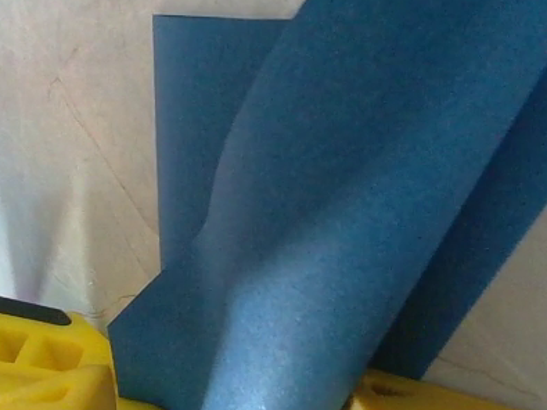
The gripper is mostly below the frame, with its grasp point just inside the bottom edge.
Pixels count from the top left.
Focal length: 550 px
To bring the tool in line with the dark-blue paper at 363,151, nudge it right.
